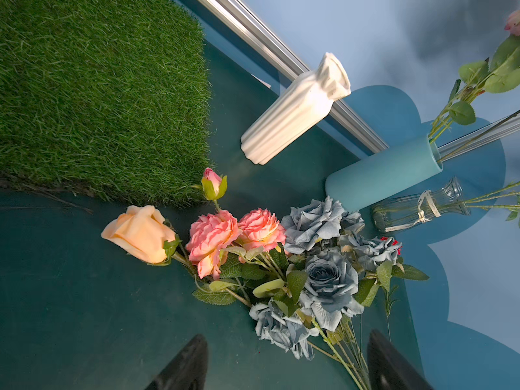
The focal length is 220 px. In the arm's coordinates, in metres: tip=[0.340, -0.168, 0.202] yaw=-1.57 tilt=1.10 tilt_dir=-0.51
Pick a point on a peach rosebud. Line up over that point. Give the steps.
Peach rosebud: at (138, 233)
Where the gripper would land: (159, 323)
Gap right in the picture ~ -0.044 m
Gap up in the picture ~ 0.068 m
Picture right, in the arm's axes = (cos(yaw), sin(yaw)) = (cos(-1.57), sin(-1.57)) = (0.001, -1.000)
Picture up, in the arm's axes = (-sin(yaw), cos(yaw)) = (1.000, 0.001)
Move = gap right * picture right + gap up * picture up = -0.044 * (0.001, -1.000) + 0.068 * (1.000, 0.001) = (0.068, 0.044) m
Target = tip + move = (0.340, -0.168) + (0.068, 0.044) = (0.408, -0.124) m
Distance to move = sqrt(0.068**2 + 0.044**2) = 0.081 m
Lined up to begin with (within 0.02 m)? 0.081 >= 0.02, so no
